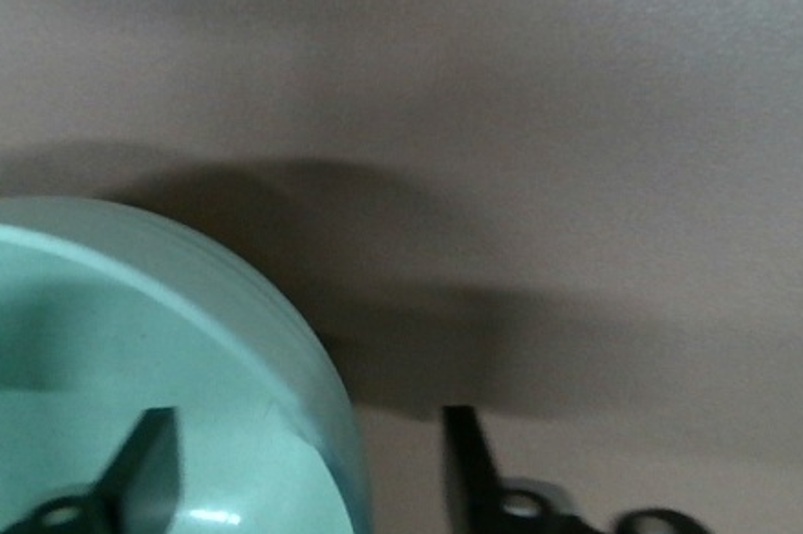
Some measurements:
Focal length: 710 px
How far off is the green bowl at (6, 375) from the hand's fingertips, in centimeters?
8.9 cm

